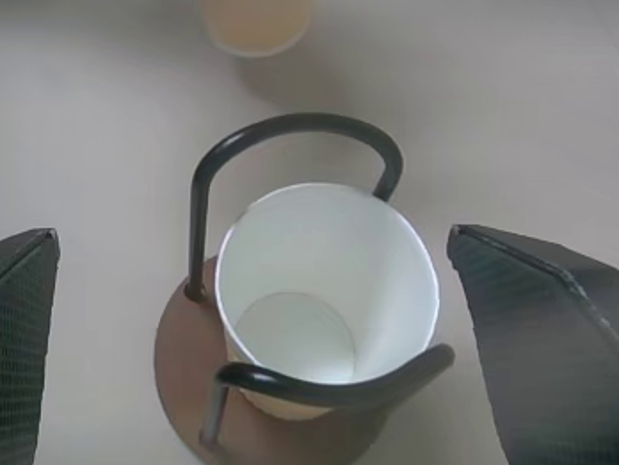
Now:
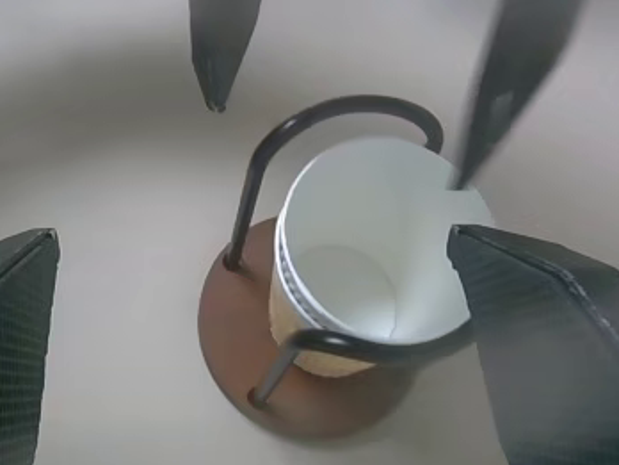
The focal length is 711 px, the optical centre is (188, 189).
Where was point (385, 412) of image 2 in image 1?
[350, 461]
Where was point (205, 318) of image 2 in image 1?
[156, 352]
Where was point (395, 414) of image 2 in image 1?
[362, 463]
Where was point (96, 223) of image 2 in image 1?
hidden
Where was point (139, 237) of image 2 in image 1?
[92, 264]
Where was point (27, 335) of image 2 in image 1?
on the gripper
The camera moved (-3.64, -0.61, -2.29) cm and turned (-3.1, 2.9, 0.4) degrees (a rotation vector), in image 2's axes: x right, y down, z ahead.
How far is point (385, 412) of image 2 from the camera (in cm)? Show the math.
Match in image 1: (350, 461)
Lens distortion: small
With the camera's turn undone = (350, 461) rotated by (3.1, -2.9, -0.4) degrees = (312, 414)
Shift in x = 312 - 385 = -73 px
Pixels from centre = 312 - 188 = 124 px
Depth = (focal length * move right - pixels from centre * move ahead) / shift = (711 * (-3.64) - 124 * (-2.29)) / (-73) = (-2588.04 - (-283.96)) / (-73) = -2304.08 / (-73) = 31.6 cm
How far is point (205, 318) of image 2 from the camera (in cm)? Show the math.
Match in image 1: (156, 352)
Lens distortion: small
With the camera's turn undone = (156, 352) rotated by (3.1, -2.9, -0.4) degrees = (121, 313)
Shift in x = 121 - 205 = -84 px
Pixels from centre = 121 - 188 = -67 px
Depth = (focal length * move right - pixels from centre * move ahead) / shift = (711 * (-3.64) - (-67) * (-2.29)) / (-84) = (-2588.04 - 153.43) / (-84) = -2741.47 / (-84) = 32.6 cm
